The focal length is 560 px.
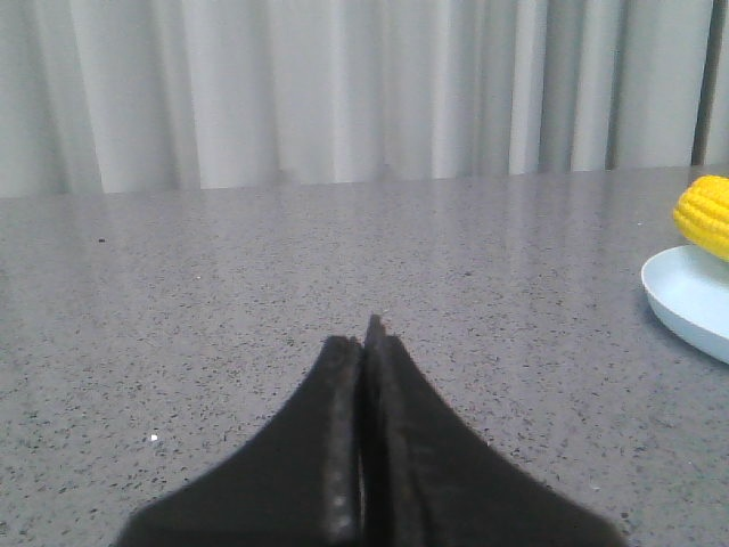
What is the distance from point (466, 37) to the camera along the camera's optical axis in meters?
0.69

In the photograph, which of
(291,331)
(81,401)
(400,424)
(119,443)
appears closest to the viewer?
(400,424)

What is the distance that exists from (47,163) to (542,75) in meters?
0.65

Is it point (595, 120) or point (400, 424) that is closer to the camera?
point (400, 424)

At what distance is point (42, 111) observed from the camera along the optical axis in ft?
2.35

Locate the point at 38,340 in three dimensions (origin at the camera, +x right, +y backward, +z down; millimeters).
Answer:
(-207, -356, 58)

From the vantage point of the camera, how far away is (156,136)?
725mm

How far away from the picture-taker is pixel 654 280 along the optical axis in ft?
1.21

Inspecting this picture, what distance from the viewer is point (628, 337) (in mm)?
325

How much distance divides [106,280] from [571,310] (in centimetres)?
35.0

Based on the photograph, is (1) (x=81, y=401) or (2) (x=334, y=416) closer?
(2) (x=334, y=416)

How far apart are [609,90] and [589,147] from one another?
75 millimetres

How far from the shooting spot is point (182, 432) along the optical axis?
0.859 feet

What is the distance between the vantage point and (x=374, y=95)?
2.367 feet

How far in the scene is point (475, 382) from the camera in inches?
11.39

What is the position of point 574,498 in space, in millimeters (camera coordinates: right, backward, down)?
(79, -214, 95)

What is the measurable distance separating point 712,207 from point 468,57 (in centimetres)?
40.8

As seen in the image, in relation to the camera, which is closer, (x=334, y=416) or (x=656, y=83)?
(x=334, y=416)

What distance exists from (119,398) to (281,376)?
8.3 centimetres

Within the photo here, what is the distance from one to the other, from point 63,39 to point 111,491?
0.63m

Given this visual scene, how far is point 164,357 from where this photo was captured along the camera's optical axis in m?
0.33

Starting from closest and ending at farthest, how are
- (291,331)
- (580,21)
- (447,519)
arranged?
1. (447,519)
2. (291,331)
3. (580,21)

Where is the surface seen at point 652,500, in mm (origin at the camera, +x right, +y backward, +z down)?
(107, -211, 94)
